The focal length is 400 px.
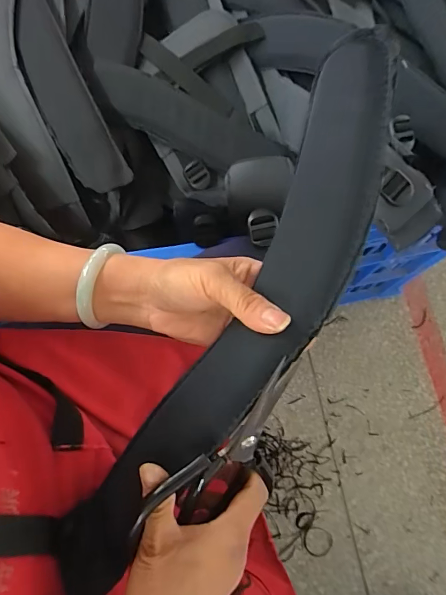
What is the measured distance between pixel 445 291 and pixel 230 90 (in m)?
0.696

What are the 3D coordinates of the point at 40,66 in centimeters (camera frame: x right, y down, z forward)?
(-22.1, -27.8, 50.1)

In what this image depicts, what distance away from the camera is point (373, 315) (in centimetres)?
91.2

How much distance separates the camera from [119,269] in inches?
11.91

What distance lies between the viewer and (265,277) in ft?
0.930

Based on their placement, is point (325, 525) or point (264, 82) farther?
point (325, 525)

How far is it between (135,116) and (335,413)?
66.4 cm

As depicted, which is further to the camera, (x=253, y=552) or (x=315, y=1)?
(x=315, y=1)

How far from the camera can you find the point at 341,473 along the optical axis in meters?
0.785

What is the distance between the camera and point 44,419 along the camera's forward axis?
32.1cm

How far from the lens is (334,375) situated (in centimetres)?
85.5

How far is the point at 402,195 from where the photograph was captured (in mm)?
461

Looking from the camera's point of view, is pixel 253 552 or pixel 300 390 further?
pixel 300 390

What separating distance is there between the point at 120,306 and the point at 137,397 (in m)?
0.105

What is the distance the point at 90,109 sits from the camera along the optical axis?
0.501 metres

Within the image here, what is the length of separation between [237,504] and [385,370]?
2.287ft

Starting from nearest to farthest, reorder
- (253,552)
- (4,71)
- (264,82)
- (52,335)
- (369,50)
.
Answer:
(369,50), (52,335), (253,552), (4,71), (264,82)

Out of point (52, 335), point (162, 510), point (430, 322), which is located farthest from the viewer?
point (430, 322)

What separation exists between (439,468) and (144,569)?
0.760 m

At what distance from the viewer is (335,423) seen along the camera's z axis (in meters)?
0.823

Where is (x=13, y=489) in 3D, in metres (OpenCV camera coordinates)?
(-0.144, 0.132, 0.263)

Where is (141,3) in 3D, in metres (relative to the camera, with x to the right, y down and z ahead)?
(-0.110, -0.393, 0.565)

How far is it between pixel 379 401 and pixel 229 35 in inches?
28.35
